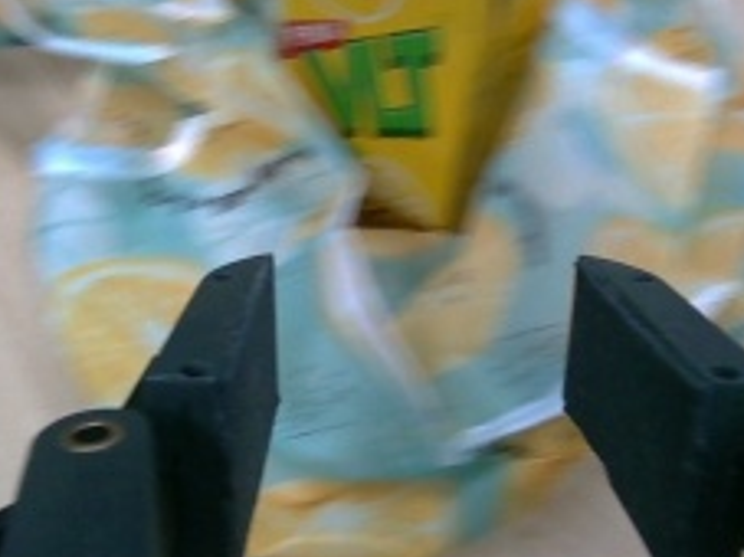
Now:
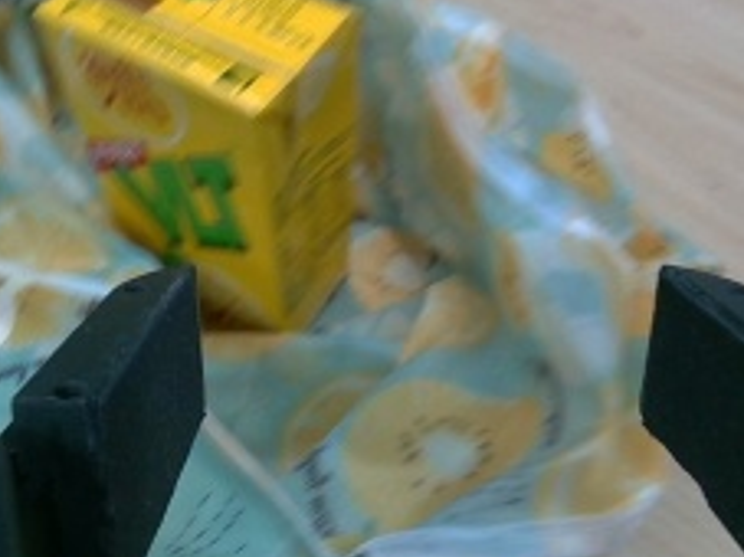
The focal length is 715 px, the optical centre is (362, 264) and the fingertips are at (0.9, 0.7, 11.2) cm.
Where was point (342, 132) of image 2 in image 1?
[527, 31]
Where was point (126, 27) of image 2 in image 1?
out of view
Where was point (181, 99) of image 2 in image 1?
out of view
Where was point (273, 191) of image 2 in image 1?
[472, 70]
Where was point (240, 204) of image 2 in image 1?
[436, 84]
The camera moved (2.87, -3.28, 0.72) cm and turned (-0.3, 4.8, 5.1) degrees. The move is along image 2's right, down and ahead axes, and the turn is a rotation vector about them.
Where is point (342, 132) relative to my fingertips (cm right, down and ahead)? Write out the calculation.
Match in image 1: (527, 31)
Lens distortion: small
With the camera's turn undone = (527, 31) rotated by (0.3, -4.8, -5.1) degrees = (444, 19)
Parallax in y = 19 - 132 = -113 px
Pixels from centre = 19 - 264 = -245 px
Depth = (focal length * move down - pixels from centre * move ahead) / parallax = (715 * (-3.28) - (-245) * 0.72) / (-113) = (-2345.2 - (-176.4)) / (-113) = -2168.8 / (-113) = 19.2 cm
Right of the camera = (x - centre x) * depth / focal length = (342 - 362) * 19.2 / 715 = -0.5 cm
Down from the camera = (y - centre y) * depth / focal length = (132 - 264) * 19.2 / 715 = -3.5 cm
Offset = (right, down, depth) - fingertips = (-0.5, -3.5, 19.2) - (0.9, 0.7, 11.2) = (-1.4, -4.2, 8.0) cm
Is that point where the fingertips would close? no
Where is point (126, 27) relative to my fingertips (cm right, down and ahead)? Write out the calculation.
Match in image 1: out of view, so can't triangulate
Depth by eye ~ 15.4 cm
Right of the camera = (x - centre x) * depth / focal length = (126 - 362) * 15.4 / 715 = -5.1 cm
Down from the camera = (y - centre y) * depth / focal length = (27 - 264) * 15.4 / 715 = -5.1 cm
Offset = (right, down, depth) - fingertips = (-5.1, -5.1, 15.4) - (0.9, 0.7, 11.2) = (-6.0, -5.8, 4.2) cm
Is that point where the fingertips would close? no
